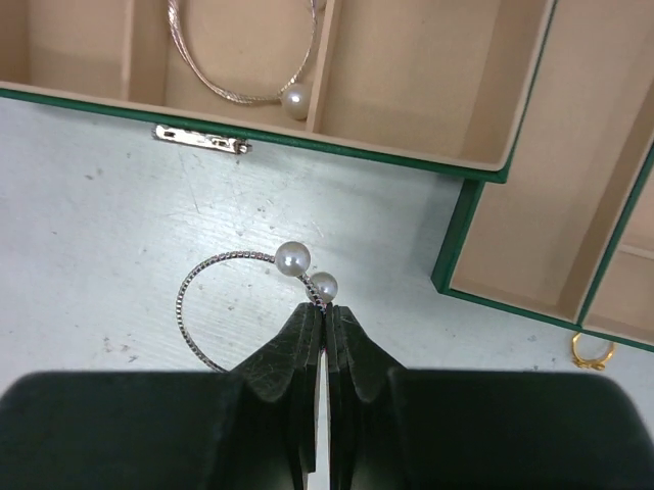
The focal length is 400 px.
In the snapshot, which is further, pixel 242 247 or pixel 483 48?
pixel 242 247

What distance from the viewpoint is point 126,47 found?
163 millimetres

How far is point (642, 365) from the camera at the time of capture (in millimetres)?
213

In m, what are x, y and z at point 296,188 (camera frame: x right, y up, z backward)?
(-0.014, 0.028, -0.206)

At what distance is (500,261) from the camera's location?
201 mm

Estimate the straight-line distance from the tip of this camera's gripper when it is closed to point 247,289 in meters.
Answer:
0.083

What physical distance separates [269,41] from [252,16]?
13 mm

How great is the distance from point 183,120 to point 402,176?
106 millimetres

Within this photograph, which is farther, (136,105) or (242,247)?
(242,247)

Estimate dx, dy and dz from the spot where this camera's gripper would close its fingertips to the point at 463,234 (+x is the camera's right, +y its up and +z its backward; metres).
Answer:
(0.066, 0.023, -0.033)

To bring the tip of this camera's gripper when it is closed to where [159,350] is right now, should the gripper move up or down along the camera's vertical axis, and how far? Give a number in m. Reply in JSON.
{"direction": "down", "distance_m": 0.045}

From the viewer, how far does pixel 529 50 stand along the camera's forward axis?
0.129 meters

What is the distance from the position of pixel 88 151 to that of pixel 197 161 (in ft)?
0.196

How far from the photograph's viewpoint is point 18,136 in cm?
21.2

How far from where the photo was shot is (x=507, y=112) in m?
0.139

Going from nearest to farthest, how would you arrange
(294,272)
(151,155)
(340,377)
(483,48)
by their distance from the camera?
(340,377), (294,272), (483,48), (151,155)

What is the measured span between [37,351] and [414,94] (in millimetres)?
264

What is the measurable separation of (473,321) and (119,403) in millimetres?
210

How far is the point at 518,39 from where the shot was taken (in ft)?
0.468

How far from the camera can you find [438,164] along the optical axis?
0.464 ft

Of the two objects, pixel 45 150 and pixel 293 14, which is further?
pixel 45 150

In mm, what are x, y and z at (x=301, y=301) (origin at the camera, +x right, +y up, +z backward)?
(-13, -32, -221)

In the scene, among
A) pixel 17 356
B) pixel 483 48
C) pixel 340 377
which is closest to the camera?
pixel 340 377

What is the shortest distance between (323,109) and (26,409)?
0.570ft

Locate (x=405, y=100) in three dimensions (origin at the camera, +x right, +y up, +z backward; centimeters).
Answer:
(3.7, 6.7, -18.7)

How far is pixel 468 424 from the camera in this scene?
30 millimetres

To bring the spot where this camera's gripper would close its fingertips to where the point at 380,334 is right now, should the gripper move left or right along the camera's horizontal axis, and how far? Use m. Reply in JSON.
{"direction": "right", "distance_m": 0.034}
